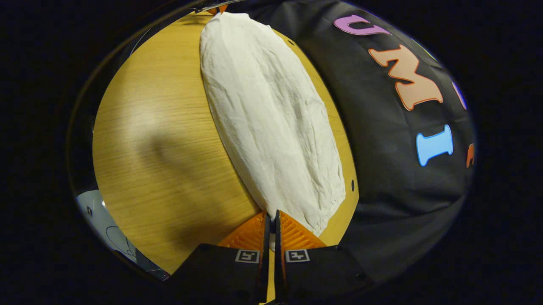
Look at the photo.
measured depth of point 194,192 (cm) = 10.2
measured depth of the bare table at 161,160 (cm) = 8.5
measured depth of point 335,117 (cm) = 45.8
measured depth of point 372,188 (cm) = 52.7
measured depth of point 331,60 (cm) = 41.4
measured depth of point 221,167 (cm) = 12.6
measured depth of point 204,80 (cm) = 11.8
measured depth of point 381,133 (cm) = 42.6
